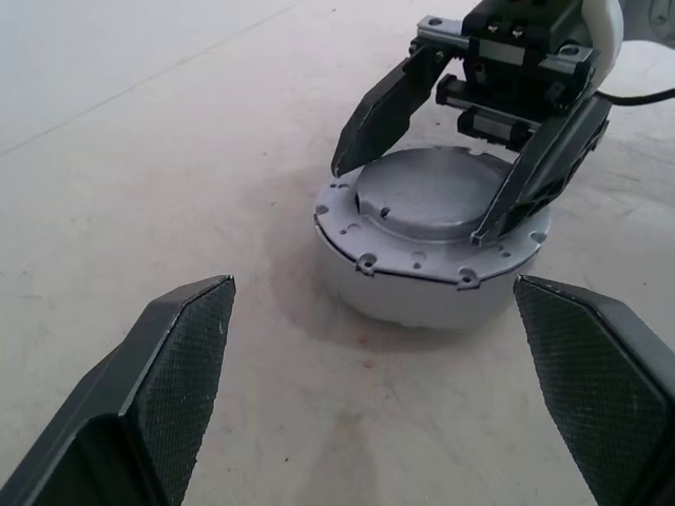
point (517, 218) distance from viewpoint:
141 mm.
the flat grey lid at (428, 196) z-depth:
162 mm.
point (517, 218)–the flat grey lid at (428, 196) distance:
35 mm.
